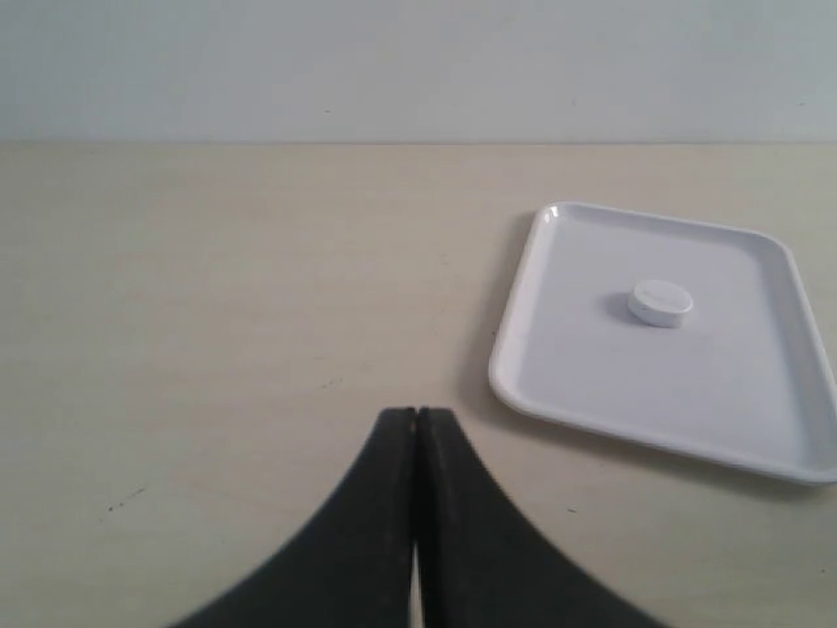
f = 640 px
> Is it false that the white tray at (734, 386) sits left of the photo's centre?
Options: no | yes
yes
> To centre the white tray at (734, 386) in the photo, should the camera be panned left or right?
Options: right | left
right
